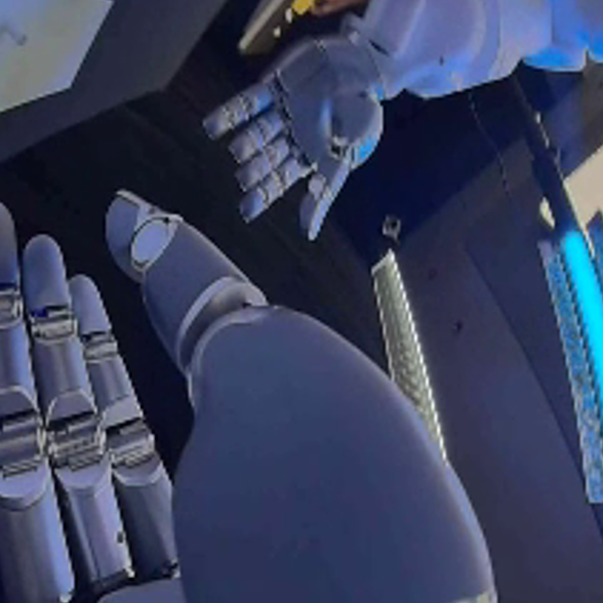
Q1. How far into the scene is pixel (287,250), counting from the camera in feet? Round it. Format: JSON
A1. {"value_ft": 6}

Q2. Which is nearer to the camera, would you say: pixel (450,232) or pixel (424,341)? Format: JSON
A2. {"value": "pixel (424,341)"}

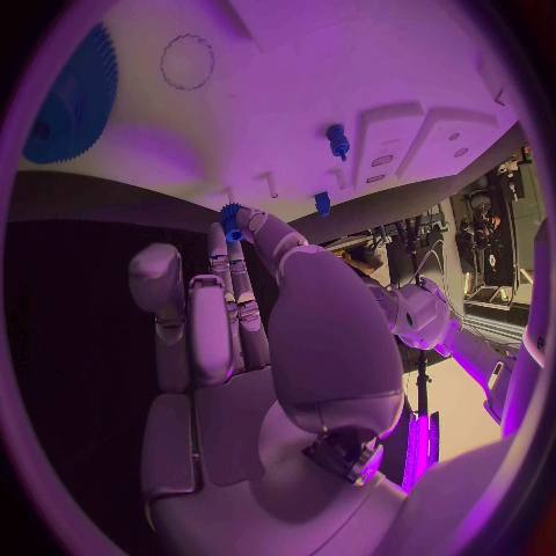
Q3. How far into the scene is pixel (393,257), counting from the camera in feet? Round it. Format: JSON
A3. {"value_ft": 4}

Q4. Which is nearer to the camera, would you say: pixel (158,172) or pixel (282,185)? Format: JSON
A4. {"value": "pixel (158,172)"}

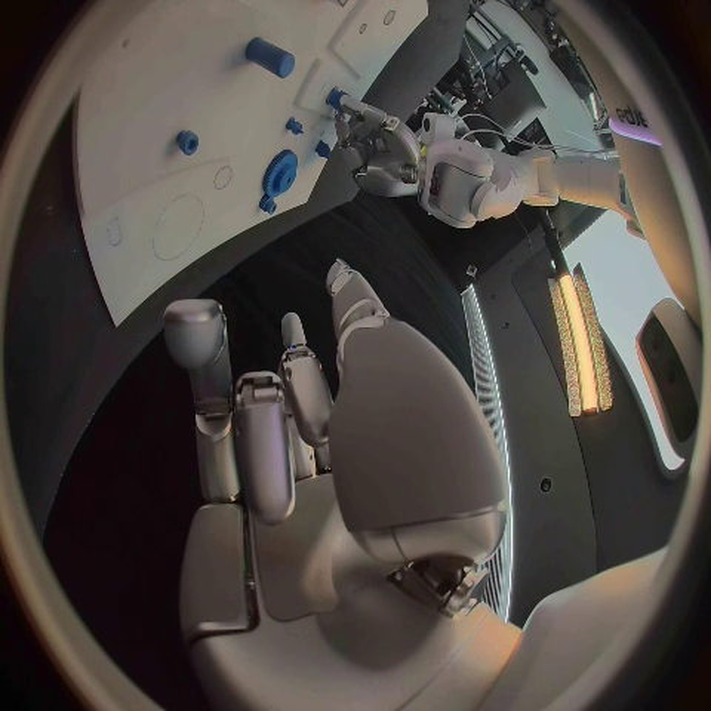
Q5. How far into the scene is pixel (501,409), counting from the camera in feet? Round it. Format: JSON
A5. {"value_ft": 4}

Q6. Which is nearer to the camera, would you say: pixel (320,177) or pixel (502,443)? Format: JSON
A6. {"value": "pixel (320,177)"}

